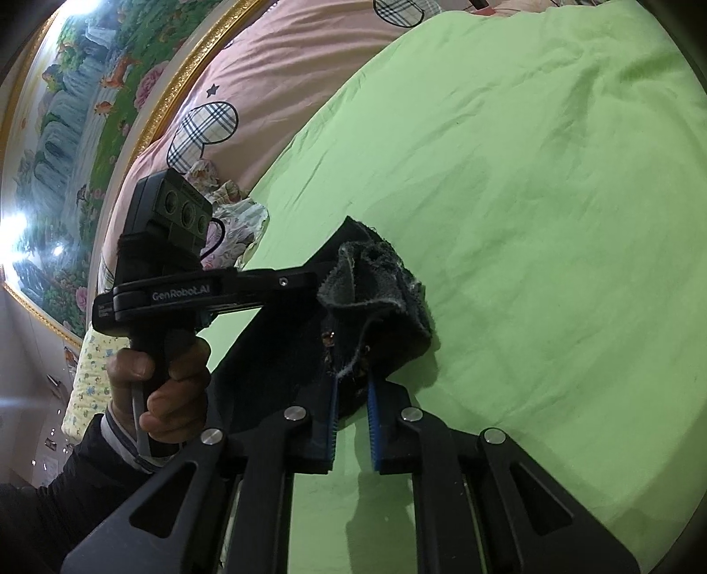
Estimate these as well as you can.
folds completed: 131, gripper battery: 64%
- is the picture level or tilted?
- it's tilted quite a bit, with the room leaning at an angle.
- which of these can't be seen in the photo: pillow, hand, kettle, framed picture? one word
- kettle
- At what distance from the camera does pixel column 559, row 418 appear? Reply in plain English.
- It's about 0.057 m away.
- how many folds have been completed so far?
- 131 folds have been completed so far.
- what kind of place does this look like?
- a bedroom, on a bed
